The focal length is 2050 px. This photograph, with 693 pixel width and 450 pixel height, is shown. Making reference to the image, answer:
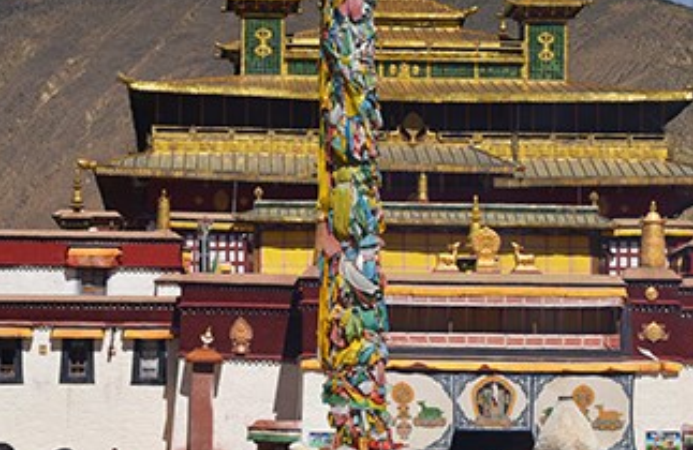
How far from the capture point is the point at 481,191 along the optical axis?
61564 millimetres

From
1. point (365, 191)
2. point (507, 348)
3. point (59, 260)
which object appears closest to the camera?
point (365, 191)

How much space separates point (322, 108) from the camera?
30.1m

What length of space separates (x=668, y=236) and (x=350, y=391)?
117 feet

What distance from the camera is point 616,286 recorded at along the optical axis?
4956 cm

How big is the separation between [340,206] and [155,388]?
74.5 feet

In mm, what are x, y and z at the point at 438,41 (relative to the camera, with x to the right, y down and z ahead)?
(3070, -6104, 68128)

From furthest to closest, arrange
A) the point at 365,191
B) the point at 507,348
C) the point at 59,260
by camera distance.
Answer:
the point at 59,260
the point at 507,348
the point at 365,191

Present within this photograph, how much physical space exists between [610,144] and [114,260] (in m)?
17.2

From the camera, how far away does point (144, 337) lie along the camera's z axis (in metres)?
51.0

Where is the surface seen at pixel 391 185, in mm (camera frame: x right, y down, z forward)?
(1334, -1176, 60669)

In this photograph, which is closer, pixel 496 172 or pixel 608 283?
pixel 608 283

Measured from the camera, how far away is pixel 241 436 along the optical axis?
49.6 metres

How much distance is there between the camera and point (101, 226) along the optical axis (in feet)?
207

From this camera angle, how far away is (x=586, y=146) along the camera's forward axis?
211 ft

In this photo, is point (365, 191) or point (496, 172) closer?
point (365, 191)

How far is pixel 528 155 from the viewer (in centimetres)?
6413

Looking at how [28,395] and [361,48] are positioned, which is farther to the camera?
[28,395]

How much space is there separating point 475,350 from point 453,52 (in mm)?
20412

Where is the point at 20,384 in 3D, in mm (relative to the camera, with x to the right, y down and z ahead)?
(-8072, 3954, 50915)

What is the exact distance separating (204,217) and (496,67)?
12.6 m

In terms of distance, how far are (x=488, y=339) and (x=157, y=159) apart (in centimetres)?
1598

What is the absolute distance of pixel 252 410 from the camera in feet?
163
